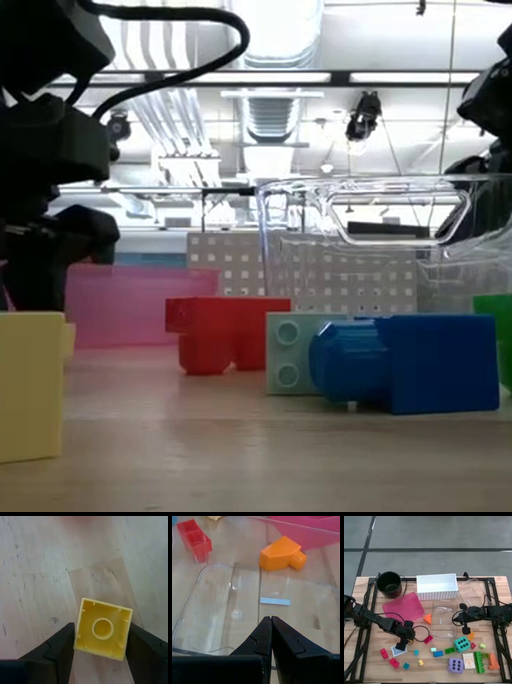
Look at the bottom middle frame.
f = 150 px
Give the depth of the orange brick at [281, 554] relative to the camera. 23.7 cm
How distant is the red brick at [195, 537] from the orange brick at [281, 554]? 13.2 cm
The red brick at [195, 537] — depth? 22.6 cm
Say the depth of the point at [187, 591]. 21.7 cm
Say the depth of the point at [283, 528]. 29.9 cm
